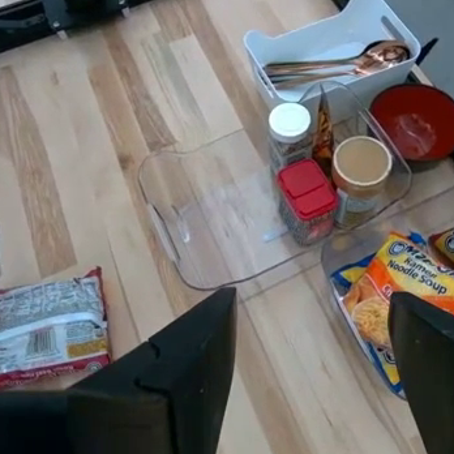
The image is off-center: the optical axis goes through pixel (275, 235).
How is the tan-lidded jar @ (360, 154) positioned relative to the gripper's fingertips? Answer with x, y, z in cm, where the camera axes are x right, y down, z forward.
(7.6, -10.1, 32.2)
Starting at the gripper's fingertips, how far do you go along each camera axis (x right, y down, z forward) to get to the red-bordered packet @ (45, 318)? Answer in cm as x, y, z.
(-25.6, 7.0, 34.0)
